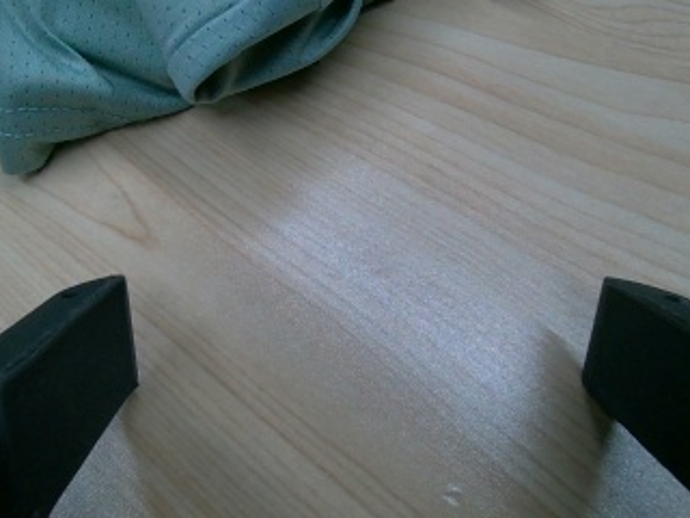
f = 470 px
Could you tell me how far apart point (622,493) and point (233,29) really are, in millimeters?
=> about 126 mm
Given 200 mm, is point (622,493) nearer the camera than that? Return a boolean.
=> true
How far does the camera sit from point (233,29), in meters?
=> about 0.108 m
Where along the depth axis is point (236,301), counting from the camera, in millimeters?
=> about 106 mm
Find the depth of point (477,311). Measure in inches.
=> about 4.2 in
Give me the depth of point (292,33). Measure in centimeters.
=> about 12.3 cm
